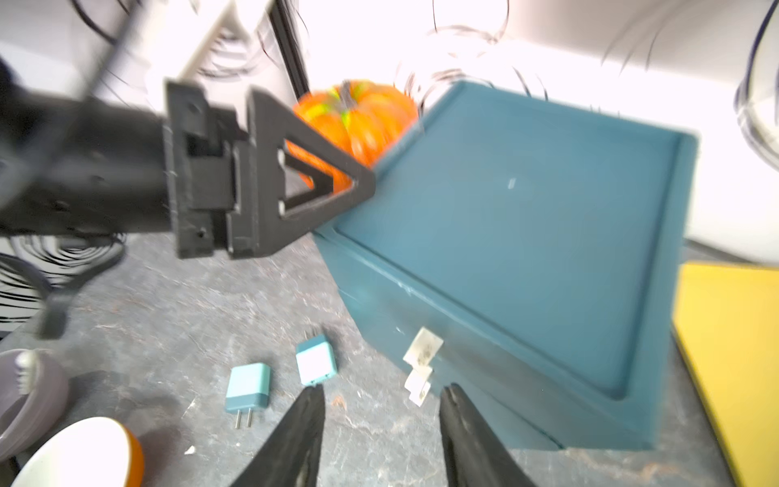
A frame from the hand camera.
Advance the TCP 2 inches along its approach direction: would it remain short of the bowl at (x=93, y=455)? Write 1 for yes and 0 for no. 1
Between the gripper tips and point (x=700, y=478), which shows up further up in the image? the gripper tips
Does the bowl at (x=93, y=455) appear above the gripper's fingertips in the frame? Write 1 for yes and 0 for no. 0
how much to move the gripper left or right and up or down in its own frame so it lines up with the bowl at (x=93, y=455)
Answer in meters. left 0.309 / down 0.232
